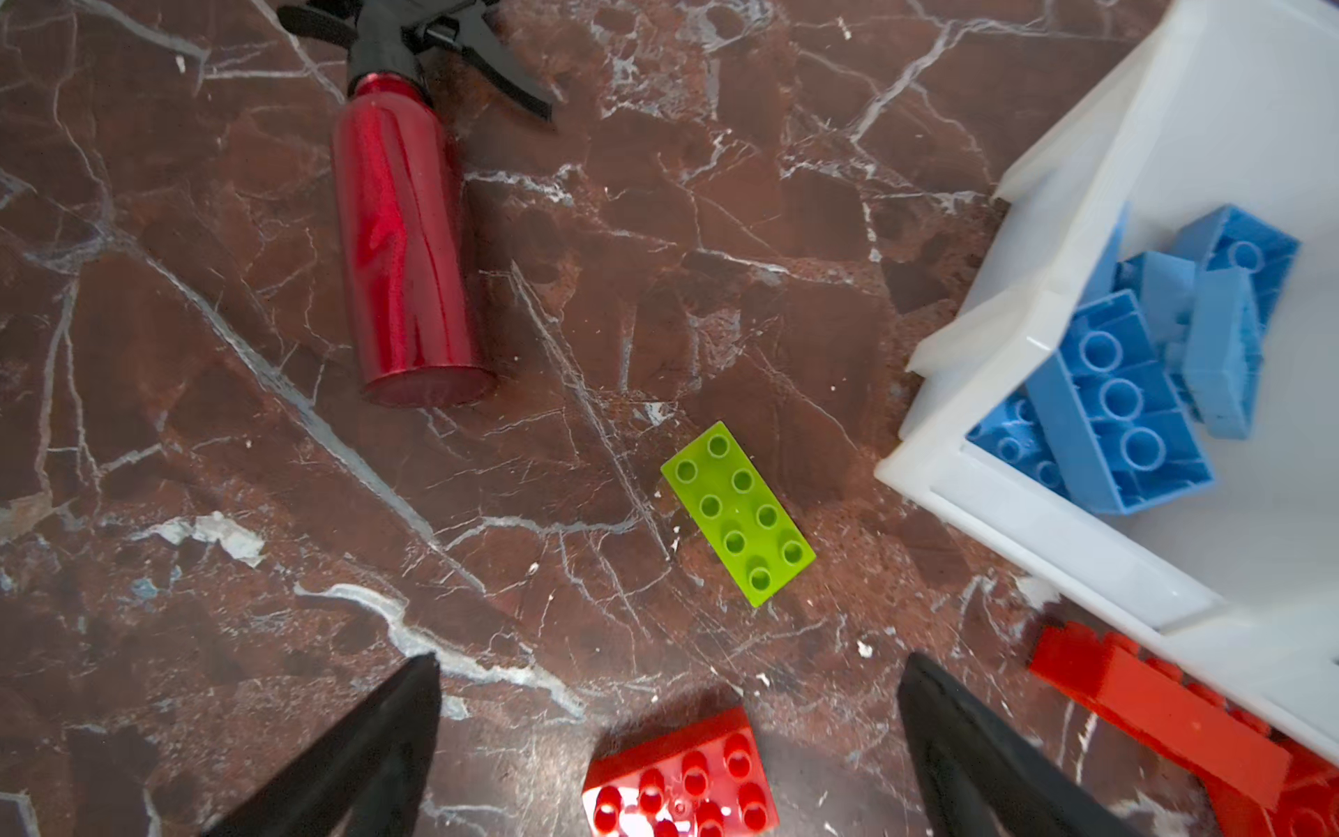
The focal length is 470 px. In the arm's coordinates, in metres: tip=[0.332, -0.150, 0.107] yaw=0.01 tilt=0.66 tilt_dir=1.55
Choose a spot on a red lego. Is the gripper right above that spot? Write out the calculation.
Red lego: at (681, 786)
Going straight down, the gripper lands at: (656, 598)
Offset right in the picture: about 0.008 m
Offset up in the picture: about -0.056 m
Picture right, in the arm's axes = (cos(yaw), sin(yaw)) = (cos(0.01), sin(0.01)) = (1.000, 0.010)
Picture up, in the arm's axes = (-sin(yaw), cos(yaw)) = (-0.010, 1.000)
Move = offset right * picture right + offset up * picture up = 0.008 * (1.000, 0.010) + (-0.056) * (-0.010, 1.000) = (0.009, -0.056) m
Target = tip + move = (0.332, -0.150) + (0.009, -0.056) = (0.341, -0.206) m
Distance to move = sqrt(0.009^2 + (-0.056)^2) = 0.057 m
Lined up (within 0.02 m)? 0.057 >= 0.02, so no
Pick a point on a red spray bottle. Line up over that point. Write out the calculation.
Red spray bottle: at (392, 149)
Going straight down, the gripper lands at: (656, 598)
Offset right in the picture: about -0.098 m
Offset up in the picture: about 0.157 m
Picture right, in the arm's axes = (cos(yaw), sin(yaw)) = (cos(0.01), sin(0.01)) = (1.000, 0.010)
Picture up, in the arm's axes = (-sin(yaw), cos(yaw)) = (-0.010, 1.000)
Move = offset right * picture right + offset up * picture up = -0.098 * (1.000, 0.010) + 0.157 * (-0.010, 1.000) = (-0.100, 0.156) m
Target = tip + move = (0.332, -0.150) + (-0.100, 0.156) = (0.232, 0.006) m
Distance to move = sqrt((-0.100)^2 + 0.156^2) = 0.185 m
Lined up to begin with (within 0.02 m)? 0.185 >= 0.02, so no
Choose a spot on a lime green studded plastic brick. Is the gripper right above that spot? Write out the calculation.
Lime green studded plastic brick: at (755, 538)
Going straight down, the gripper lands at: (656, 598)
Offset right in the picture: about 0.039 m
Offset up in the picture: about 0.023 m
Picture right, in the arm's axes = (cos(yaw), sin(yaw)) = (cos(0.01), sin(0.01)) = (1.000, 0.010)
Picture up, in the arm's axes = (-sin(yaw), cos(yaw)) = (-0.010, 1.000)
Move = offset right * picture right + offset up * picture up = 0.039 * (1.000, 0.010) + 0.023 * (-0.010, 1.000) = (0.039, 0.023) m
Target = tip + move = (0.332, -0.150) + (0.039, 0.023) = (0.371, -0.127) m
Distance to move = sqrt(0.039^2 + 0.023^2) = 0.045 m
Lined up (within 0.02 m)? 0.045 >= 0.02, so no
